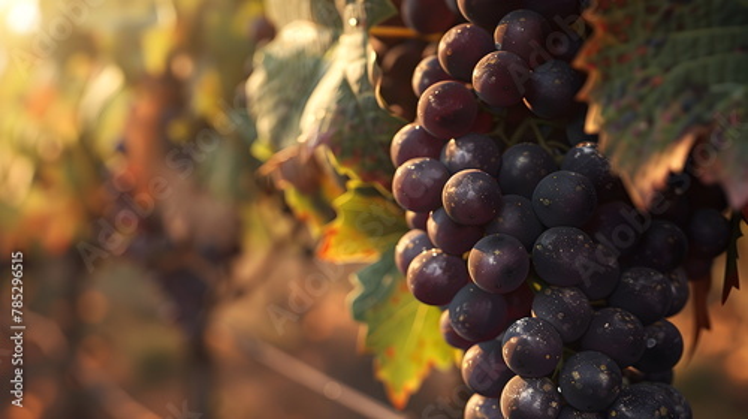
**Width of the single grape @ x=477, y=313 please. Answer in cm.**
I'd say 1.5 centimeters.

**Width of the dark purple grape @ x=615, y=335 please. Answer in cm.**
I'd say 1.5 centimeters.

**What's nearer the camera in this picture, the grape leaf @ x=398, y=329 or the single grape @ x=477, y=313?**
The closer one is the single grape.

